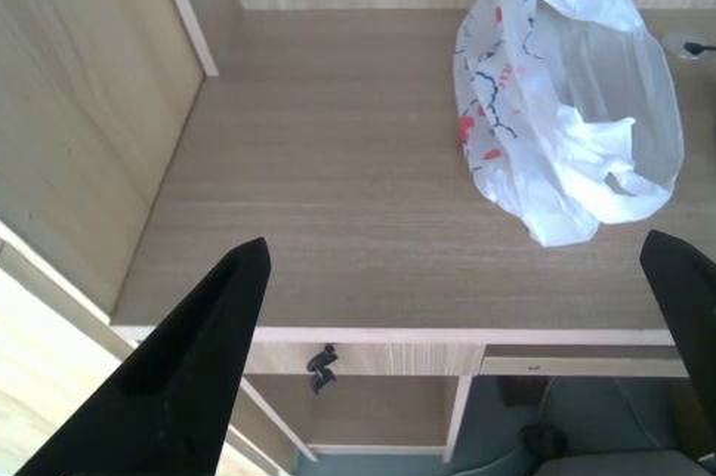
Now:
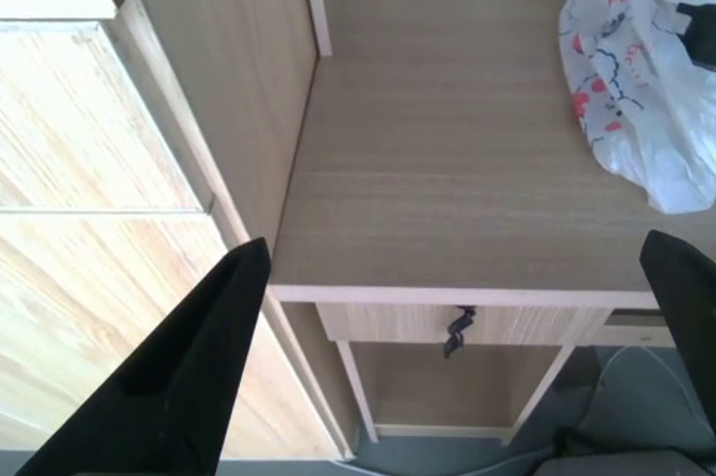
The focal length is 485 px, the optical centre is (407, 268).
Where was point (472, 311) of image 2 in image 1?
[331, 348]
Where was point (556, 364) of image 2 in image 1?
[461, 391]
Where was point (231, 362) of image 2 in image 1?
on the gripper
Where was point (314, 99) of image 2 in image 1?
[193, 123]
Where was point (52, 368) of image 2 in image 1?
out of view
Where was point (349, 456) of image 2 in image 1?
out of view
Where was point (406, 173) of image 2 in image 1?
[274, 202]
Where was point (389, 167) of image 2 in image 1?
[258, 196]
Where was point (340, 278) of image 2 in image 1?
hidden
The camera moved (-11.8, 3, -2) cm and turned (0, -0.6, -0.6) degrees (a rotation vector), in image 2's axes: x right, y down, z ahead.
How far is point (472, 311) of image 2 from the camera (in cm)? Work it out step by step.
Match in image 1: (331, 348)
Lens distortion: small
Corrected for the turn = (331, 348) rotated by (0, 0.6, 0.6) degrees = (335, 347)
Parallax in x = 335 - 472 = -137 px
Pixels from centre = 335 - 407 = -72 px
Depth = (focal length × move right - pixels from centre × move ahead) / parallax = (485 × (-11.8) - (-72) × (-2)) / (-137) = (-5723 - 144) / (-137) = -5867 / (-137) = 42.8 cm
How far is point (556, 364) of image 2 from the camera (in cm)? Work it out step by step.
Match in image 1: (461, 391)
Lens distortion: small
Corrected for the turn = (461, 391) rotated by (0, 0.6, 0.6) degrees = (465, 392)
Parallax in x = 465 - 556 = -91 px
Pixels from centre = 465 - 407 = 58 px
Depth = (focal length × move right - pixels from centre × move ahead) / parallax = (485 × (-11.8) - 58 × (-2)) / (-91) = (-5723 - (-116)) / (-91) = -5607 / (-91) = 61.6 cm
